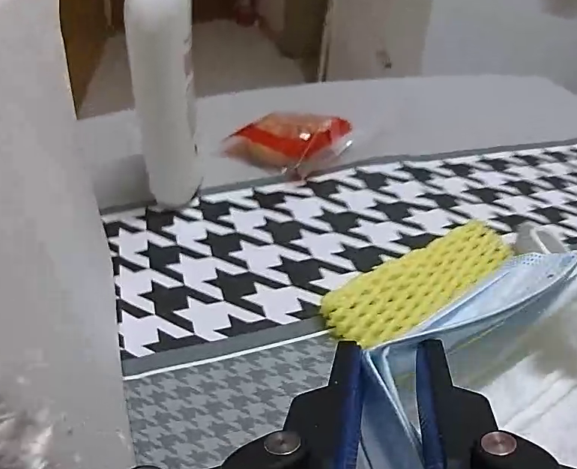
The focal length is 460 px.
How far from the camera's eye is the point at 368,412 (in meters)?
0.110

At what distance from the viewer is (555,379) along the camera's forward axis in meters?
0.134

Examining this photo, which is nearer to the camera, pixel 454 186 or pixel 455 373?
pixel 455 373

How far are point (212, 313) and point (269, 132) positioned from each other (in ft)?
0.487

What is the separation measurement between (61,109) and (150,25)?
0.280 ft

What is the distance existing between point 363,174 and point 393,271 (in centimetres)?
11.0

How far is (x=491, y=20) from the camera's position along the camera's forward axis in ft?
3.968

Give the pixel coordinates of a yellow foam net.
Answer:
(414, 282)

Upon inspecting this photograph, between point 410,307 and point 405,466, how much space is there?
0.375ft

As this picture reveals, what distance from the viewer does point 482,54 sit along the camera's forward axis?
1282 mm

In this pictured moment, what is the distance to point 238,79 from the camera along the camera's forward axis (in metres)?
2.453

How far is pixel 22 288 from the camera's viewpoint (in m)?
0.095

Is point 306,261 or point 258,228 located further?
point 258,228

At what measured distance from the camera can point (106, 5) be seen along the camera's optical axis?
121.37 inches

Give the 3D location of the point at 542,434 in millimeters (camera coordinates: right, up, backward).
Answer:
(80, -67, -125)

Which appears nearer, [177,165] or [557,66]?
[177,165]

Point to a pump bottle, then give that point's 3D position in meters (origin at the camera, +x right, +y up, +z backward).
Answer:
(159, 73), at (-0.073, 0.086, -0.235)

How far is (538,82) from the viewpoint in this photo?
492 mm

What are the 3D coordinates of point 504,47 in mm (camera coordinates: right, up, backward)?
(671, 613, -1281)

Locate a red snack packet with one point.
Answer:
[287, 136]
